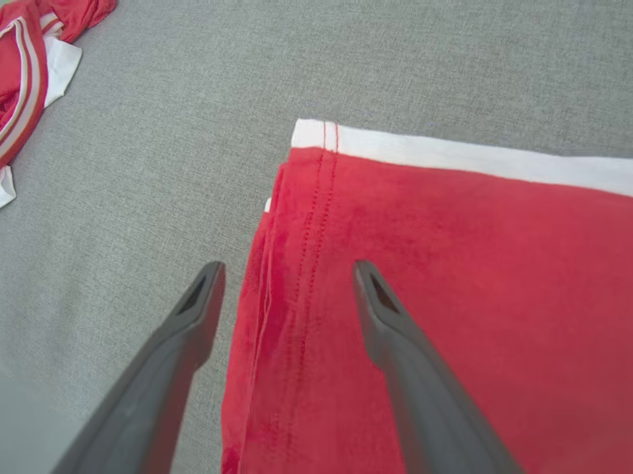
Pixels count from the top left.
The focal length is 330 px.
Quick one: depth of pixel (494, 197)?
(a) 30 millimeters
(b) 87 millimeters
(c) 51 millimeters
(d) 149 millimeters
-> (d) 149 millimeters
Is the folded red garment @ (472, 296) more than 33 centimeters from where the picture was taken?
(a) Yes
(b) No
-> (b) No
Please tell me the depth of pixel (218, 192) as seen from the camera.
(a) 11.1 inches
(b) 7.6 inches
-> (b) 7.6 inches
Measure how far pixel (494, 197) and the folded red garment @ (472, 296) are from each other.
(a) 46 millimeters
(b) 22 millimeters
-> (a) 46 millimeters
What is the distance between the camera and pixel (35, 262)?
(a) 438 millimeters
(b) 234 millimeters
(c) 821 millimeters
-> (b) 234 millimeters
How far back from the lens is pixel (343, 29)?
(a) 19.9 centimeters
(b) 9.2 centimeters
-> (a) 19.9 centimeters
